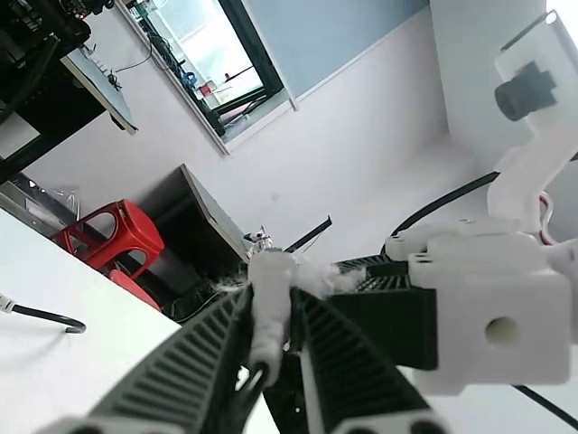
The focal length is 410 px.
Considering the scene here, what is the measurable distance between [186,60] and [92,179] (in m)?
0.76

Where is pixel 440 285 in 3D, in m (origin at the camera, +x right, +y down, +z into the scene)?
(0.050, 0.022, 0.134)

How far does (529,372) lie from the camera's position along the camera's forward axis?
13.4cm

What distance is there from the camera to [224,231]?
2.03 meters

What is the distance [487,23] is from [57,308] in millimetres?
2388

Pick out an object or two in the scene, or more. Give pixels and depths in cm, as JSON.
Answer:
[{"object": "white two-prong plug", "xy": [271, 284], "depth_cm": 12.3}]

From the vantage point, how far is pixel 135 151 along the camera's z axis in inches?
81.60

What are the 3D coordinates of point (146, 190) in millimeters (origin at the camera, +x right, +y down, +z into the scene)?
(-768, -146, 2209)

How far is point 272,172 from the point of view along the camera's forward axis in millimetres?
2494

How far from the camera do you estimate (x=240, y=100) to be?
89.50 inches

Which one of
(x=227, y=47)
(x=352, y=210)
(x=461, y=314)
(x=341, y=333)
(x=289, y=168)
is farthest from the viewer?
(x=352, y=210)

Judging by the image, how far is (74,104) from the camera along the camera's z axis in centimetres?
150.3

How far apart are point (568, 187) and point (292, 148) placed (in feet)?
5.17

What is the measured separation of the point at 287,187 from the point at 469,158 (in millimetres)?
1390

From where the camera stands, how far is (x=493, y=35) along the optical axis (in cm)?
212.4

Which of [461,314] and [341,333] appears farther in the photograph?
[461,314]

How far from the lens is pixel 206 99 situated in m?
2.18
